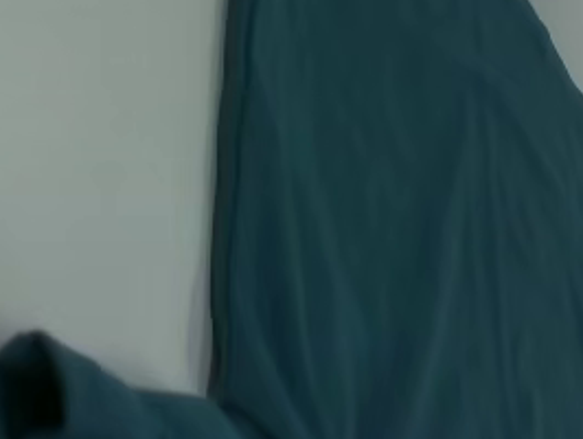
depth of the point at [428, 404]
[mm] Answer: about 393 mm
Estimate the camera's range to the point at [244, 82]. [mm] Answer: about 349 mm
Is the point at [375, 40] more in the foreground than the point at [154, 356]? Answer: no
Quick one: depth of the point at [239, 20]? [mm] Answer: about 361 mm
